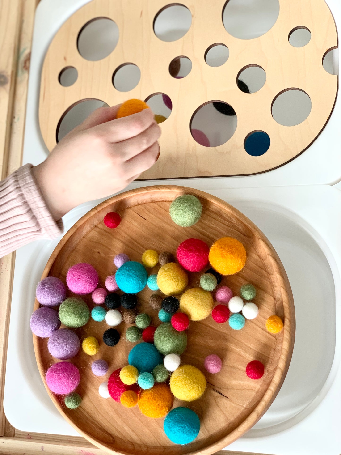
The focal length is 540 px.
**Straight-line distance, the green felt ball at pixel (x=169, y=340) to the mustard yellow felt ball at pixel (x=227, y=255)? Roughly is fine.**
4 in

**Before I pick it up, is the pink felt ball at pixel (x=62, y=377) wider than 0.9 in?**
Yes

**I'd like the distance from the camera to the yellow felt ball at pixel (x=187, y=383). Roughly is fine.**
23 in

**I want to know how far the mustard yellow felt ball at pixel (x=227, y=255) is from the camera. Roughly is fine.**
23 in

